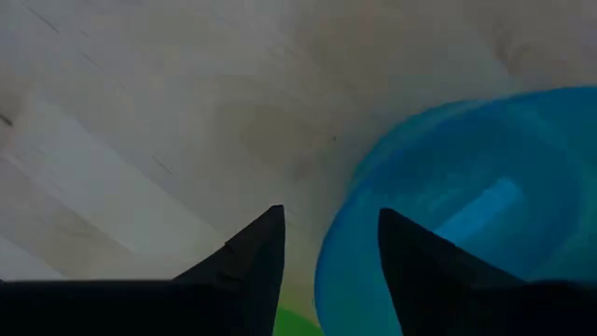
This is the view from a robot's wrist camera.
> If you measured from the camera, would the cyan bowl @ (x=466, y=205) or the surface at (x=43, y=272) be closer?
The cyan bowl @ (x=466, y=205)
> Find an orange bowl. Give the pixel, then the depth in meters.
Orange bowl not found
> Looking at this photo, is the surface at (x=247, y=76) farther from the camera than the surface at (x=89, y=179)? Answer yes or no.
No
